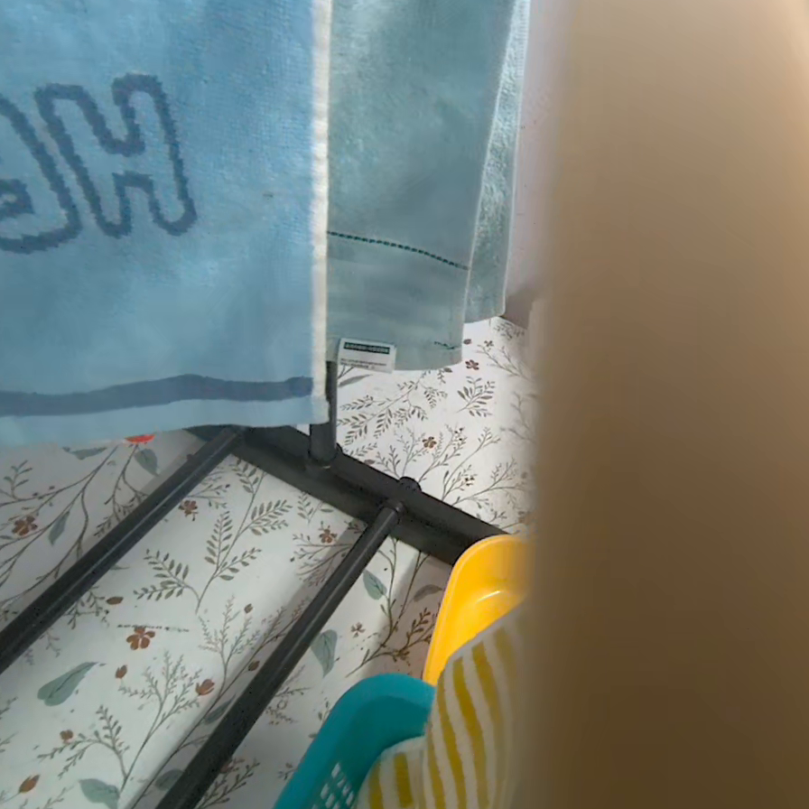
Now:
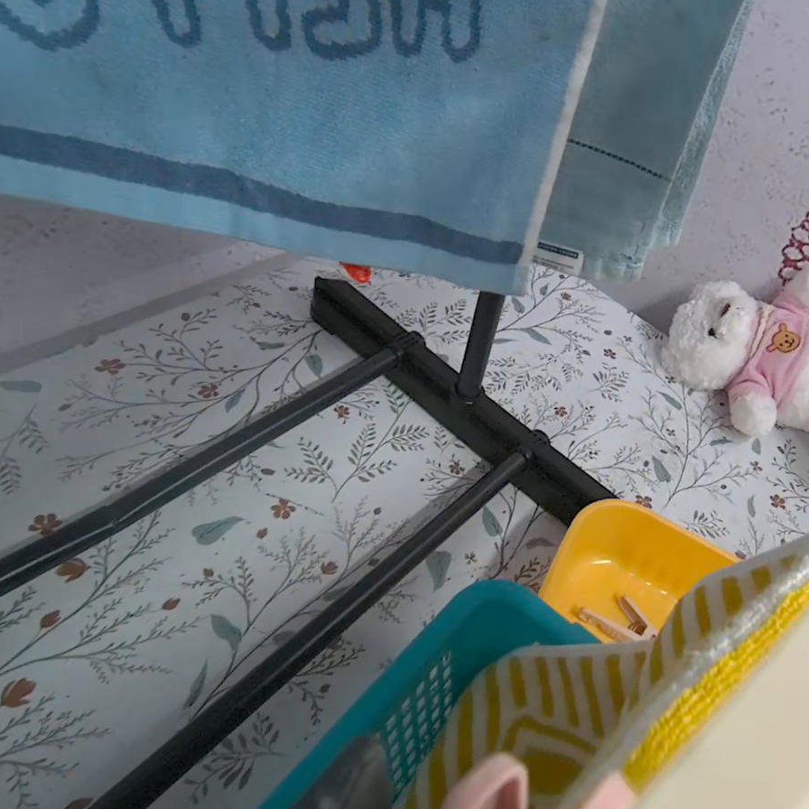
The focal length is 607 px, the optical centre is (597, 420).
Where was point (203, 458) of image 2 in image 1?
[34, 610]
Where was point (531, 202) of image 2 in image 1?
[307, 340]
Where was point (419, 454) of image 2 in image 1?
[284, 532]
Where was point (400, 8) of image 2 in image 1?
[94, 190]
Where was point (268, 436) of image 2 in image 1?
[108, 561]
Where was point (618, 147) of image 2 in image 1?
[408, 239]
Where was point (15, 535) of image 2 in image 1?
out of view
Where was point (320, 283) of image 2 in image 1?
hidden
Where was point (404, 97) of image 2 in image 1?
[129, 276]
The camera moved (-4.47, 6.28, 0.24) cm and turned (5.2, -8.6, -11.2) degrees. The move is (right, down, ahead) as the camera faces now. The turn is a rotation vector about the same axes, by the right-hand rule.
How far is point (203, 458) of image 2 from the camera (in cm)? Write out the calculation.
In image 1: (34, 610)
Lens distortion: small, but non-square pixels can throw off triangulation
Depth ~ 44.5 cm
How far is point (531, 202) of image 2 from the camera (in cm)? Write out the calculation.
In image 1: (307, 340)
Lens distortion: small, but non-square pixels can throw off triangulation
Depth ~ 26.1 cm
